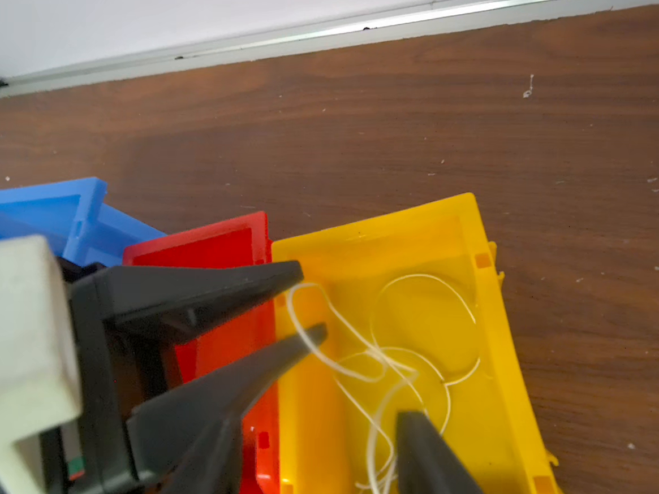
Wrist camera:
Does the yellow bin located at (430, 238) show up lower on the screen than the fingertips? No.
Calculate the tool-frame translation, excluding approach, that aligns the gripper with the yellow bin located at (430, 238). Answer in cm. 7.4 cm right and 2.2 cm down.
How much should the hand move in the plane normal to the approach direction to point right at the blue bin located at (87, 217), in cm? 15.2 cm left and 3.1 cm down.
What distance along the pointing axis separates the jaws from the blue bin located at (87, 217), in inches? ~6.9 in.
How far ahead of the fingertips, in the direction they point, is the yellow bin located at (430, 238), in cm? ~13.4 cm.
